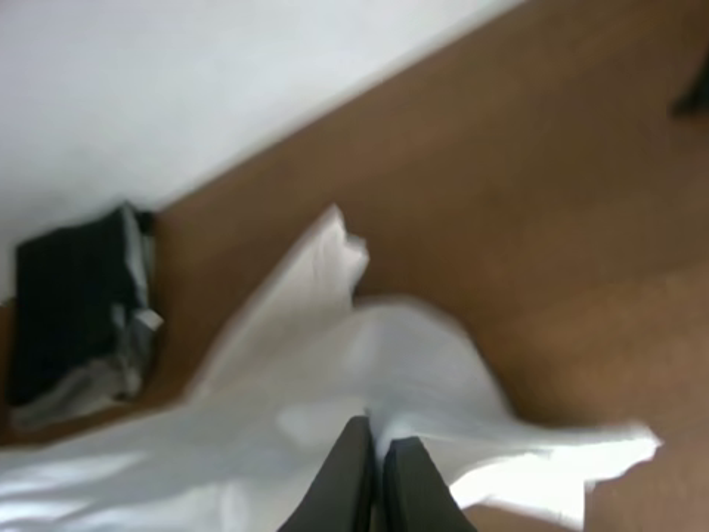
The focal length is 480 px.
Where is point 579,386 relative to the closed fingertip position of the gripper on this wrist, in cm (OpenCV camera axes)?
(21.7, 8.4, 36.4)

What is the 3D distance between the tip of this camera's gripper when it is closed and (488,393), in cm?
42.9

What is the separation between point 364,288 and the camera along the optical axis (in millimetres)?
617

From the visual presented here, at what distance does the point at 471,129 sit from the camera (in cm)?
61.1

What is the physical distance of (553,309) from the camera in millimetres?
493

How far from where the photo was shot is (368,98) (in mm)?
716

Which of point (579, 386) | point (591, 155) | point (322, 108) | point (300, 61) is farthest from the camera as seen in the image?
point (322, 108)

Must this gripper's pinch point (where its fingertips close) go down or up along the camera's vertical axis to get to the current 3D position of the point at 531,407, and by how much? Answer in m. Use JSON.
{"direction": "down", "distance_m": 0.108}

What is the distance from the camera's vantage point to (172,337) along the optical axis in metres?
0.764

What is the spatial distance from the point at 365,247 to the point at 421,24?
1.034ft

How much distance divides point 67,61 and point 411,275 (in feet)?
1.645

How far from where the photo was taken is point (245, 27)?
1.989ft

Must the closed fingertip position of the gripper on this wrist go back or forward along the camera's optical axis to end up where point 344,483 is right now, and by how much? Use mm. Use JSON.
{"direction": "back", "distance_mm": 29}

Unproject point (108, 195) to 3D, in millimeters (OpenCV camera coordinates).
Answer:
(-418, -120, 834)

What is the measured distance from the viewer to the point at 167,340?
2.516 ft

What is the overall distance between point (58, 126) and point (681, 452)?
83.9 centimetres

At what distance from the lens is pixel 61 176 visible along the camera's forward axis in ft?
2.546

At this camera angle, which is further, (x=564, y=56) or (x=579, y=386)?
(x=564, y=56)

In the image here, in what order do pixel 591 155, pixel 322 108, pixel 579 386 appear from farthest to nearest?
pixel 322 108 > pixel 591 155 > pixel 579 386

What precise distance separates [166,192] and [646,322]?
75.9 cm

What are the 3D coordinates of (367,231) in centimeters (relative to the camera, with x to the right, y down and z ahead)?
(1.8, -4.6, 64.3)

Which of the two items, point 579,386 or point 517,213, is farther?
point 517,213

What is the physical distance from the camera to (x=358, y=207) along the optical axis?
0.663m

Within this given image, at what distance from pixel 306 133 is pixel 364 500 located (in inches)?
28.99

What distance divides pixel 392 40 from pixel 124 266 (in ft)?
1.775

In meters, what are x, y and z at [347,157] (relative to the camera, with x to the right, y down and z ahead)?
(-0.009, -0.158, 0.700)

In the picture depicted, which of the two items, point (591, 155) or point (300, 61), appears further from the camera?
point (300, 61)
